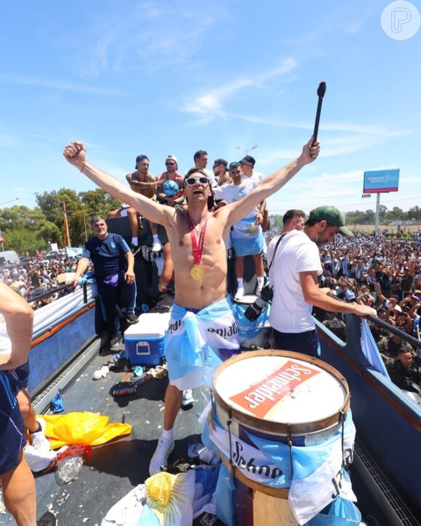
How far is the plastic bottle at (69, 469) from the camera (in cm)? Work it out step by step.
Edges: (68, 456), (68, 483)
Actual span: about 21.1 cm
Span in pixels = 483 - 456 = 27 px
Focal length: about 300 px
Depth = focal length * actual span / span in pixels = 300 * 21.1 / 27 = 234.4 cm
